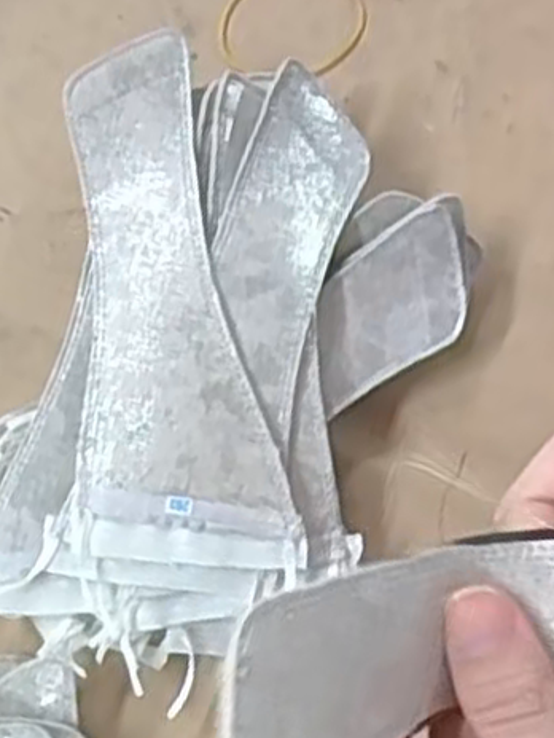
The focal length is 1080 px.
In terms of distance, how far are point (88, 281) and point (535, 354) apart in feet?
0.486

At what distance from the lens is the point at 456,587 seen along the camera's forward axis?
224mm

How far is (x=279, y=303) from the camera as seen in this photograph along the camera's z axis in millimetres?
323

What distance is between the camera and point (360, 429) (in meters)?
0.354

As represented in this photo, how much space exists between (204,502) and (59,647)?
0.063 m

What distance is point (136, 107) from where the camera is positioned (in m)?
0.332

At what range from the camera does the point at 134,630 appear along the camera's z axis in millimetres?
321

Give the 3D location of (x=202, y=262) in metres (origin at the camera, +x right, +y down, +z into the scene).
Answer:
(-0.022, -0.032, 0.321)

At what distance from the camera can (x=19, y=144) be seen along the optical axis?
36.7 centimetres

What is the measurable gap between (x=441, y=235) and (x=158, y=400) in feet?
0.333

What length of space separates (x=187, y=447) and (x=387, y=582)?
112 millimetres

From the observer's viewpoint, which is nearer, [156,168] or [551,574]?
[551,574]

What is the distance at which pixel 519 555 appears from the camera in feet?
0.742

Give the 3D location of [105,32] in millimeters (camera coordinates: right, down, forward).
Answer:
(-62, -121, 380)

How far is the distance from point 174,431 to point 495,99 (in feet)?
0.541

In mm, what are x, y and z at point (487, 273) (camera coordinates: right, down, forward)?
(70, -32, 362)

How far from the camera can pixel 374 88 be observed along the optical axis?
1.231 feet

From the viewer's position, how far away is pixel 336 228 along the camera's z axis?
0.334 metres

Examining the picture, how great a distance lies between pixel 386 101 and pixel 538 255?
75 mm
